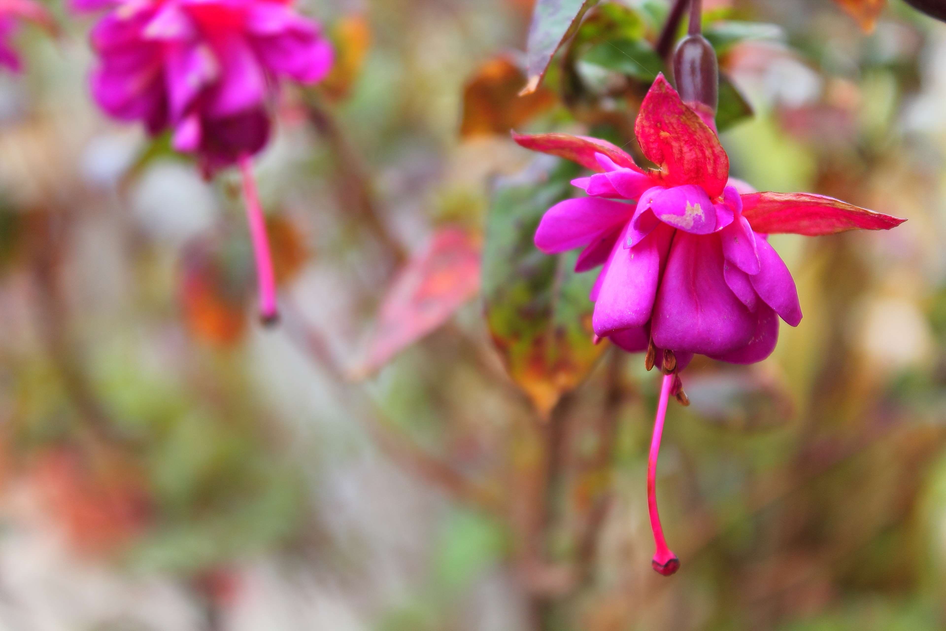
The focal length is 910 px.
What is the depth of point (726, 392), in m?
0.233
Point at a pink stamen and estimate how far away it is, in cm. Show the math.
Position in the image: (662, 550)
Edges: (660, 572), (664, 376)
Span in the image = √((664 - 660)² + (572 - 376)²) = 196 px
Physical span ≈ 2.7 cm
Depth = focal length × physical span / span in the image = 910 × 2.7 / 196 = 12.5 cm
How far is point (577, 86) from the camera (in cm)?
17.2
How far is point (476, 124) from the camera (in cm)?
20.1
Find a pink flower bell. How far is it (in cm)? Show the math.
Position in the image: (684, 249)
Edges: (654, 82), (676, 567)
Span in the image = √((676 - 654)² + (567 - 82)²) = 485 px
Physical span ≈ 6.8 cm
Depth = focal length × physical span / span in the image = 910 × 6.8 / 485 = 12.8 cm
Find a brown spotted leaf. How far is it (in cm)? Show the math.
Position in the image: (536, 289)
Edges: (523, 174), (549, 411)
Span in the image = √((549 - 523)² + (411 - 174)²) = 238 px
Physical span ≈ 4.2 cm
Depth = focal length × physical span / span in the image = 910 × 4.2 / 238 = 16.1 cm
